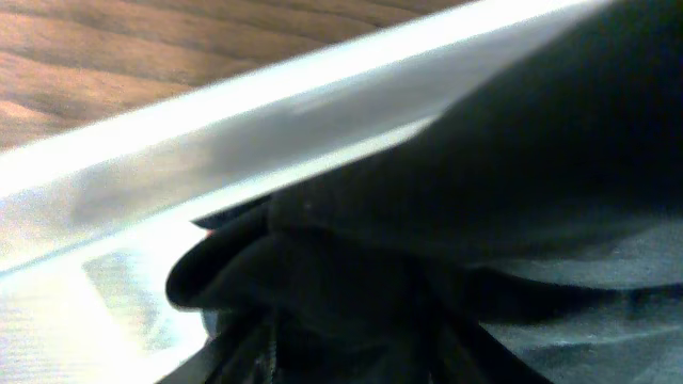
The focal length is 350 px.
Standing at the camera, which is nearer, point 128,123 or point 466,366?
point 466,366

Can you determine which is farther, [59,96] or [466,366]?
[59,96]

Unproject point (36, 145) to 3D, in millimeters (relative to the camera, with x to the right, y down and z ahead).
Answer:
(-120, -18, 134)

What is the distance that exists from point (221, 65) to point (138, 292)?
10.4cm

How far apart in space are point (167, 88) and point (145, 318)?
102mm

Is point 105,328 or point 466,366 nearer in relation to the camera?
point 466,366

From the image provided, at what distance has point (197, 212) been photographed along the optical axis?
0.466ft

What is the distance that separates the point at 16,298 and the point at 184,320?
0.219 ft

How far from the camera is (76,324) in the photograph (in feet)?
0.49

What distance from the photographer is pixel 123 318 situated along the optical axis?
0.15m

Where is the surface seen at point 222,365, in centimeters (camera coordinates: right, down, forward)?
(-2.3, 3.3, 6.6)

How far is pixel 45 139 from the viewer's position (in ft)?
0.45

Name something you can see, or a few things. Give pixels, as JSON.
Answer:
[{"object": "black garment", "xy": [448, 213]}]

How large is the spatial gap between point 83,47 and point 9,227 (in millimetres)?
74

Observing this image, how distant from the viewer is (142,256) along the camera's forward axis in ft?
0.48

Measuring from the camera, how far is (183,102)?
5.50 inches

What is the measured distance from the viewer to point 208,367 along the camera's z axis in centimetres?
6.2

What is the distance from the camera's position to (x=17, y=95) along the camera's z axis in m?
0.13
